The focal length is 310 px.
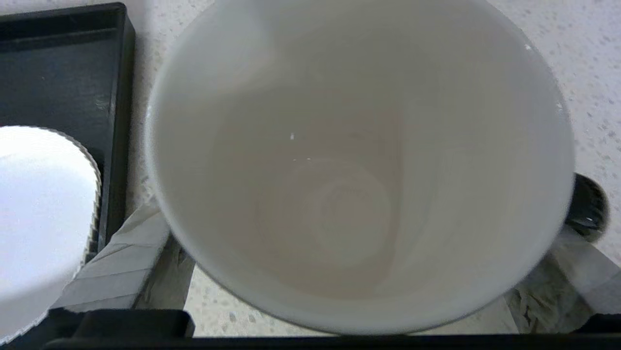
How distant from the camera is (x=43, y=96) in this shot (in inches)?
8.53

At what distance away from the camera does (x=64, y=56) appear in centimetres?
21.9
